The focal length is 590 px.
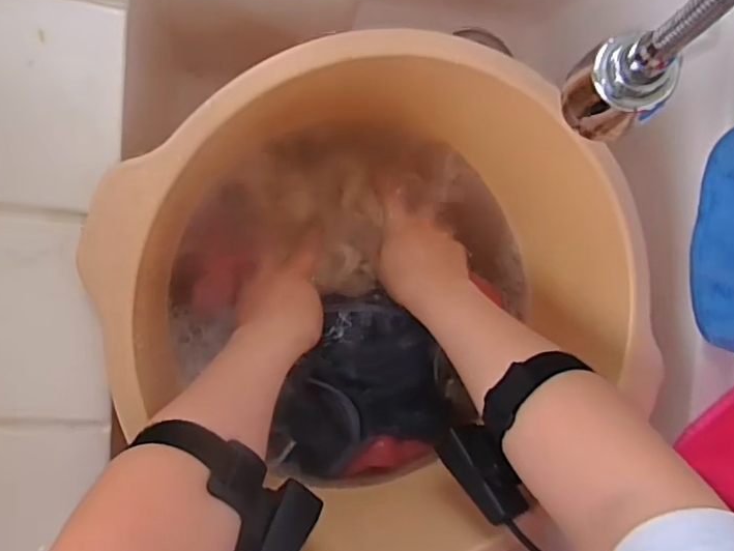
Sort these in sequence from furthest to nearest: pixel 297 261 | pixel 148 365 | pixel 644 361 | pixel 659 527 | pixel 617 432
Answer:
1. pixel 297 261
2. pixel 644 361
3. pixel 148 365
4. pixel 617 432
5. pixel 659 527

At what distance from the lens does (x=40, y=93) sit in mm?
347

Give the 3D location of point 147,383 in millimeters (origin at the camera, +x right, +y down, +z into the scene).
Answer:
(-143, 71, 375)

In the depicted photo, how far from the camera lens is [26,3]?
0.341 m

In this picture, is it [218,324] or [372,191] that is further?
[372,191]

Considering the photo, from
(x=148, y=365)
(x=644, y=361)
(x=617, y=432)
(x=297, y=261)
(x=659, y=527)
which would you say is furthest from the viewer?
(x=297, y=261)

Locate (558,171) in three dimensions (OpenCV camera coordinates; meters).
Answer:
(0.155, -0.084, 0.492)

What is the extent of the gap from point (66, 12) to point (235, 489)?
11.84 inches

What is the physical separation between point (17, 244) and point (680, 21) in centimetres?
36.7

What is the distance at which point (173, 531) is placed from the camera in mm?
290

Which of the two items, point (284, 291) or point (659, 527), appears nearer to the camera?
point (659, 527)

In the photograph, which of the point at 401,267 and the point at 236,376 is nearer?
the point at 236,376

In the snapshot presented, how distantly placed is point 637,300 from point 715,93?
17.4 cm

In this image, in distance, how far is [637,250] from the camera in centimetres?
44.0

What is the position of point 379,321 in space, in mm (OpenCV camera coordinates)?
(10, 41, 525)

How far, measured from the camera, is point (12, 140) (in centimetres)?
34.3

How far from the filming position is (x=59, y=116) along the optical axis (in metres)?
0.351

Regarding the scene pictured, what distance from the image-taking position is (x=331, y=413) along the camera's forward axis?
1.627 feet

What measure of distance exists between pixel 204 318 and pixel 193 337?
19 millimetres

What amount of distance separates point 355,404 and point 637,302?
0.766 feet

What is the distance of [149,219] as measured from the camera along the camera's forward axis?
1.147 feet

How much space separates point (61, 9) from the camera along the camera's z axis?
0.347 metres

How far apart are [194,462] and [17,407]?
0.427 ft
